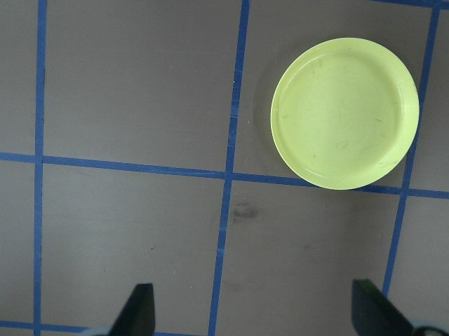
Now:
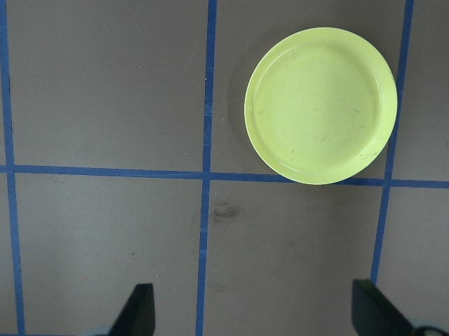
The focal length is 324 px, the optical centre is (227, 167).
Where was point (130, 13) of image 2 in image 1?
[165, 15]
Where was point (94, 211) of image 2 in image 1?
[117, 204]
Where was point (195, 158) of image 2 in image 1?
[219, 158]
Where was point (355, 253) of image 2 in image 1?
[369, 259]
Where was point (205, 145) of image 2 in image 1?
[230, 145]
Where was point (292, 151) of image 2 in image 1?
[314, 156]
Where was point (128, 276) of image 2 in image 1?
[146, 270]
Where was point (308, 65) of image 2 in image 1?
[334, 73]
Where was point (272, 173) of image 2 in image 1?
[293, 176]
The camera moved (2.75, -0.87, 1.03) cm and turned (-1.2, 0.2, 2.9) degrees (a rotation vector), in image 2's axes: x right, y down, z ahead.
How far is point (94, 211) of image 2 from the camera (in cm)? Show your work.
Match in image 1: (117, 204)
Lens distortion: small
Corrected for the turn = (117, 204) rotated by (1.2, -0.2, -2.9) degrees = (118, 203)
Disparity in x = 118 - 94 = 24 px
Pixels from centre = 118 - 227 = -109 px
Depth = (focal length × move right - pixels from centre × move ahead) / disparity = (324 × 2.75 - (-109) × 1.03) / 24 = (891 - (-112.27)) / 24 = 1003.27 / 24 = 41.8 cm
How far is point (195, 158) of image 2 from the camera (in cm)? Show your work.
Match in image 1: (219, 158)
Lens distortion: small
Corrected for the turn = (219, 158) rotated by (1.2, -0.2, -2.9) degrees = (217, 152)
Disparity in x = 217 - 195 = 22 px
Pixels from centre = 217 - 227 = -10 px
Depth = (focal length × move right - pixels from centre × move ahead) / disparity = (324 × 2.75 - (-10) × 1.03) / 22 = (891 - (-10.3)) / 22 = 901.3 / 22 = 41.0 cm
